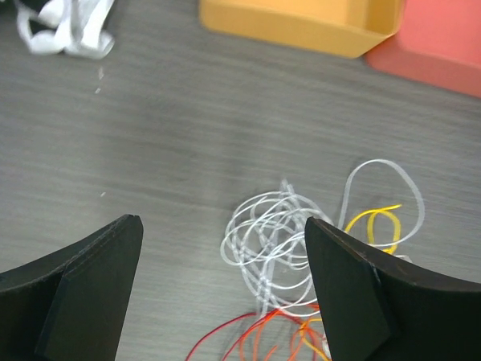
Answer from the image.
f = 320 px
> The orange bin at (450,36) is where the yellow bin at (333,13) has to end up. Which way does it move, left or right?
right
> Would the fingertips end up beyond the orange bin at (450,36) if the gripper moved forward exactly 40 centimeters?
yes
